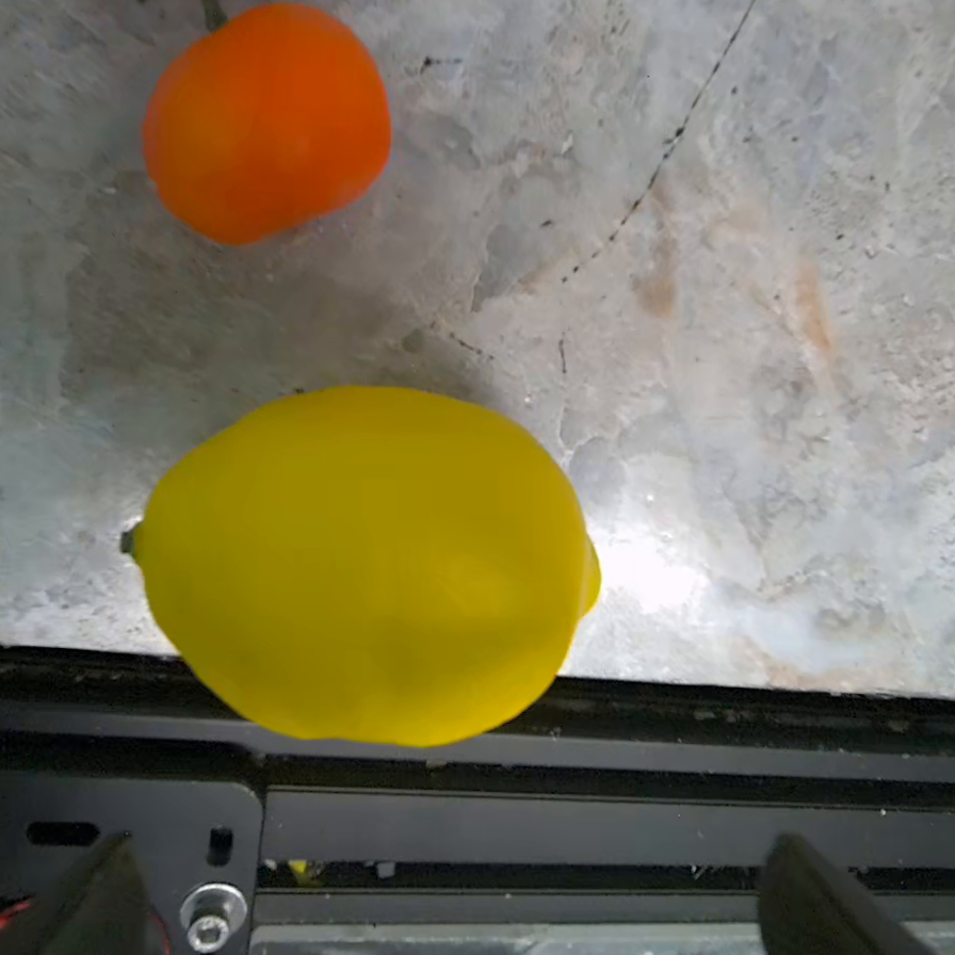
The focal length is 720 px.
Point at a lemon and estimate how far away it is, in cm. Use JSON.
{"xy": [361, 546], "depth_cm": 11.3}
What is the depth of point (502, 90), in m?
0.154
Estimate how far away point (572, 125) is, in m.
0.159
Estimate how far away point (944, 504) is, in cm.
20.0
